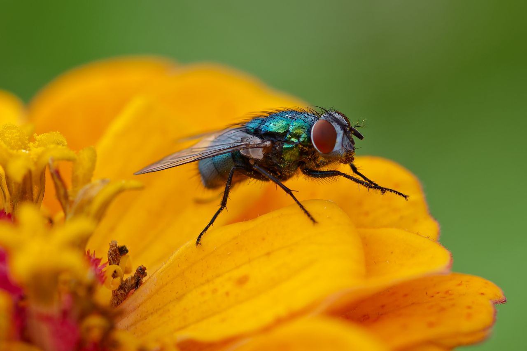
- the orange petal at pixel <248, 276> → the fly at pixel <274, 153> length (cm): 1
